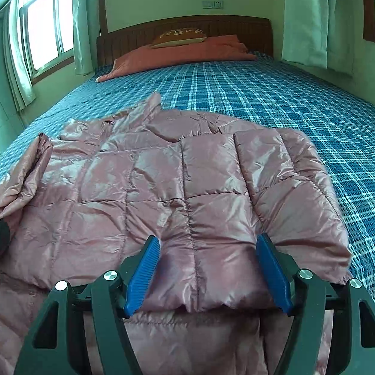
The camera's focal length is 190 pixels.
Q1. Which lies at the greater depth: the cushion at <180, 36> or the point at <58, 137>?
A1. The cushion at <180, 36>

Q2. Which one is more in the foreground, the red pillow at <182, 56> or the point at <291, 133>?
A2. The point at <291, 133>

Q3. Length of the straight line joining the cushion at <180, 36> and the red pillow at <182, 56>?
A3. 17.1 centimeters

Q4. Please estimate how far the point at <103, 51> lies from the point at <124, 215>.
A4. 167.5 centimeters

Q5. I want to know how far the point at <103, 51> is from the camera.
A5. 113.0 centimeters

Q6. Is the point at <124, 215> farther from the camera than the point at <269, 301>?
A6. Yes

Q7. how about the point at <84, 130>, is it farther than 36 centimeters from the camera
A7. No

